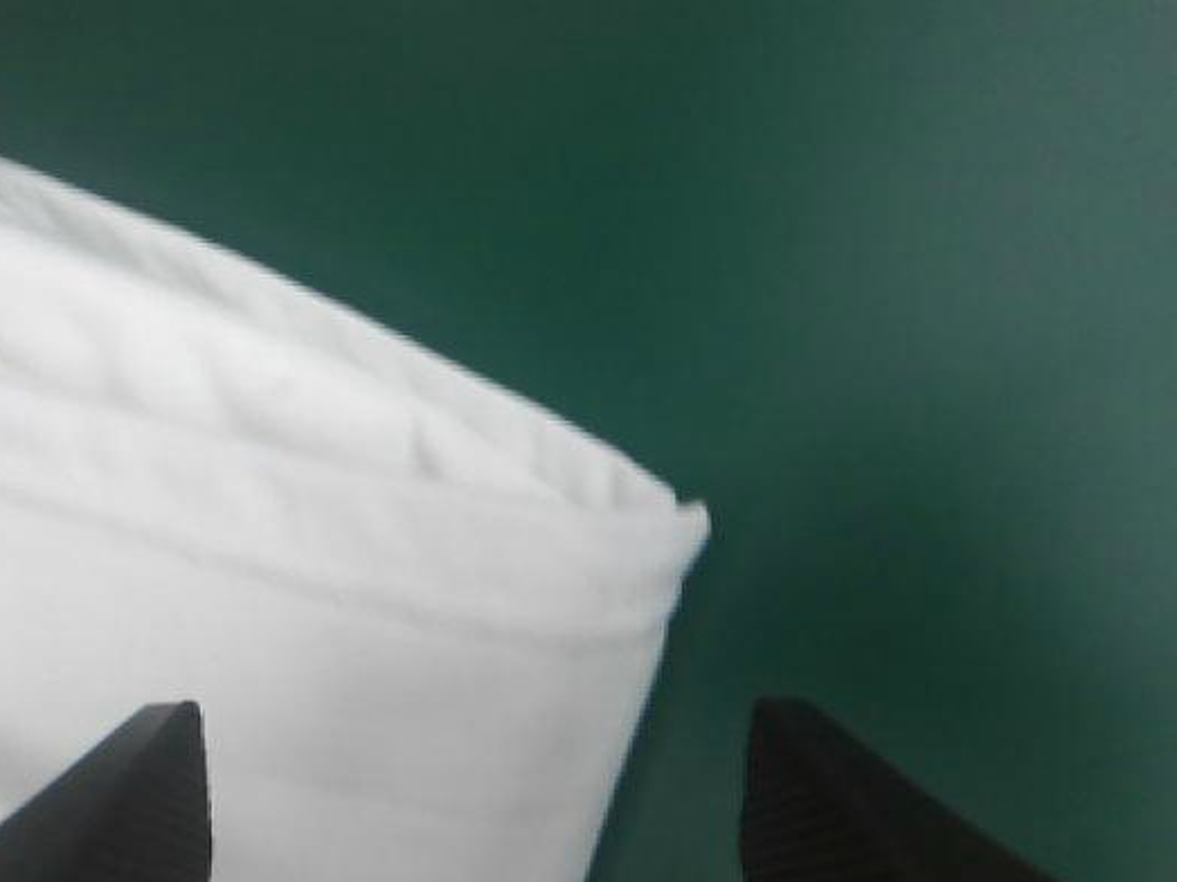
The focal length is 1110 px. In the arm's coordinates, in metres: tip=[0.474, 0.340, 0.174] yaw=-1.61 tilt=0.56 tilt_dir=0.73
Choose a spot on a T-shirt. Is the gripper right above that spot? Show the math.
T-shirt: at (167, 633)
Spot straight below the gripper: (649, 682)
Offset right in the picture ~ -0.102 m
Offset up in the picture ~ 0.003 m
Picture right, in the arm's axes = (cos(yaw), sin(yaw)) = (cos(-1.61), sin(-1.61)) = (-0.039, -0.999)
Picture up, in the arm's axes = (-sin(yaw), cos(yaw)) = (0.999, -0.039)
Move = offset right * picture right + offset up * picture up = -0.102 * (-0.039, -0.999) + 0.003 * (0.999, -0.039) = (0.007, 0.102) m
Target = tip + move = (0.474, 0.340) + (0.007, 0.102) = (0.481, 0.442) m
Length of the move = sqrt(0.007**2 + 0.102**2) = 0.102 m
Lined up (within 0.02 m)? 0.102 >= 0.02, so no
